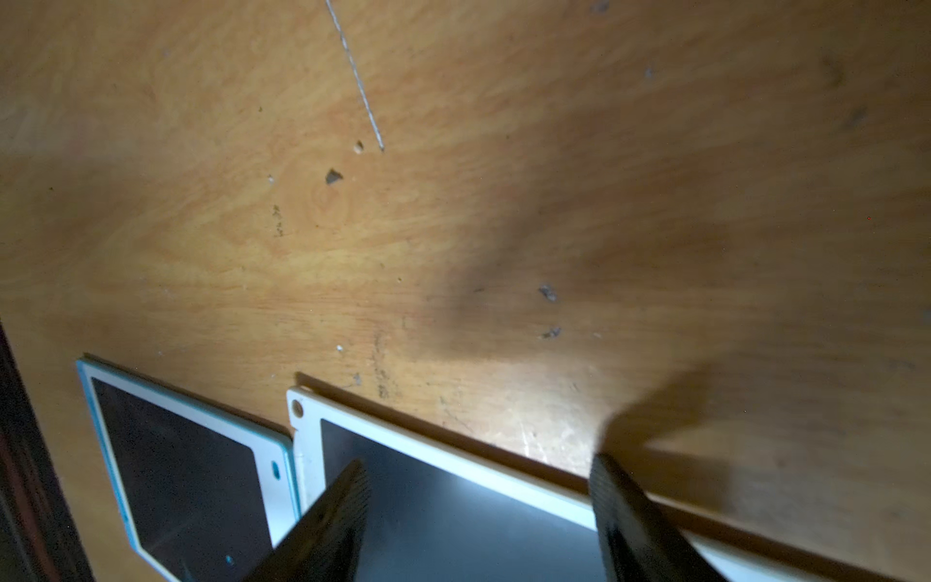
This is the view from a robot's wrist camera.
the white-framed tablet seen at column 199, row 467 left or right of hand = left
forward reach from the gripper tips to the white-framed tablet seen at column 199, row 467 = 77 millimetres
